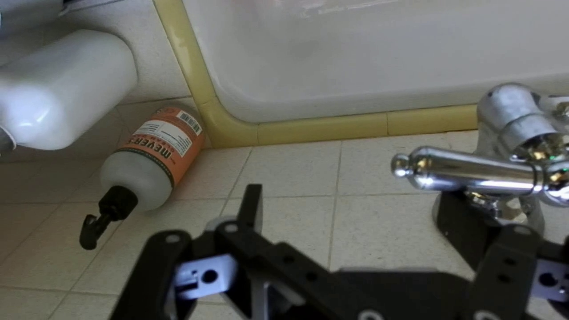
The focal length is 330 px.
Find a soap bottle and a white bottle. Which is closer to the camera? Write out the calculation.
Soap bottle: at (145, 168), depth ~ 30.2 cm
White bottle: at (66, 83), depth ~ 27.4 cm
Comparison: 27.4 < 30.2
Closer to the camera: white bottle
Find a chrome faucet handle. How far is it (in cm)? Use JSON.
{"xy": [439, 169], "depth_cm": 12.7}
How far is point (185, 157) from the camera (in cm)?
34.5
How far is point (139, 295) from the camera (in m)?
0.083
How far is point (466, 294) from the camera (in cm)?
7.6
